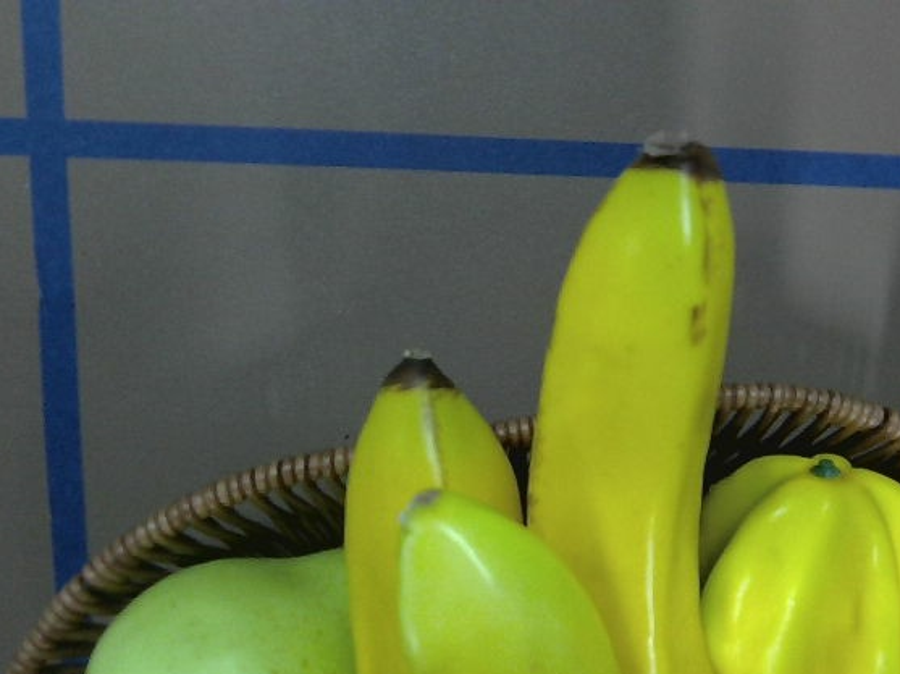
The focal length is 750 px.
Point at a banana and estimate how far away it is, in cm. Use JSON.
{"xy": [642, 315], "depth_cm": 13.9}
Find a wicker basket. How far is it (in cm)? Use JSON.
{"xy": [272, 509], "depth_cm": 19.2}
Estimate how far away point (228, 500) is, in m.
0.18
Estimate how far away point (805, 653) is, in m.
0.18
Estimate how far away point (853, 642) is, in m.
0.17
